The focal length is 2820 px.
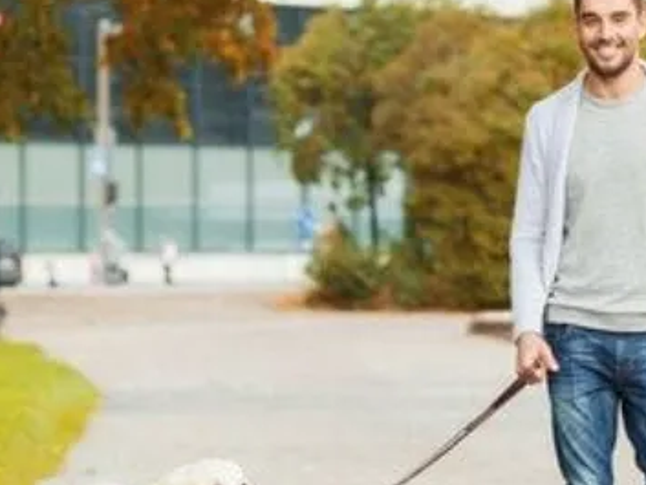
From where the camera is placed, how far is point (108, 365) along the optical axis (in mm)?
29515

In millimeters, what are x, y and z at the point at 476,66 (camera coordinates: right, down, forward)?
(2585, -2954, 47525)

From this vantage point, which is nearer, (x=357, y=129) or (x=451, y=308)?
(x=451, y=308)

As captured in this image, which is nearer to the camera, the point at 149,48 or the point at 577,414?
the point at 577,414

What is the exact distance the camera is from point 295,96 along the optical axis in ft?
195

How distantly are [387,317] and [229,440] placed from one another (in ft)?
86.2

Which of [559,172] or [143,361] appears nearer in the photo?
[559,172]

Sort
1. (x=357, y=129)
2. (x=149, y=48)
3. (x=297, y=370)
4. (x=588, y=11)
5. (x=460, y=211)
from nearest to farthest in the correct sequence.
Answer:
(x=588, y=11)
(x=297, y=370)
(x=149, y=48)
(x=460, y=211)
(x=357, y=129)

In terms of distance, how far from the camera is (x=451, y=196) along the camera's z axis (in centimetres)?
4694

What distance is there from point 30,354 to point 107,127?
44.0 metres

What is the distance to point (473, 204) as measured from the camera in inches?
1837

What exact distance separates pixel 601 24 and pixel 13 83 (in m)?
35.7

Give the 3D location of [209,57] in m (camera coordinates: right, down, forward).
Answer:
(-1.53, -2.49, 38.05)

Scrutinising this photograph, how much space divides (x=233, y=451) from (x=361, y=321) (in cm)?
2521

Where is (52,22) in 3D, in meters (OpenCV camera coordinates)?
(-4.01, -3.25, 41.73)

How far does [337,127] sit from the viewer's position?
194 feet

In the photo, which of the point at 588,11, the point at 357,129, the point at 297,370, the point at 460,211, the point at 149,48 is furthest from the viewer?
the point at 357,129

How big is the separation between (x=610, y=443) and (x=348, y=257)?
139 feet

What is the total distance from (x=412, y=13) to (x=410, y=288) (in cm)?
1337

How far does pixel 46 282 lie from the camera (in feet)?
248

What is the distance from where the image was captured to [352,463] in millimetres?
16867

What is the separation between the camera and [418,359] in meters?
30.0

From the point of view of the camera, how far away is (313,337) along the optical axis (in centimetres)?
3614
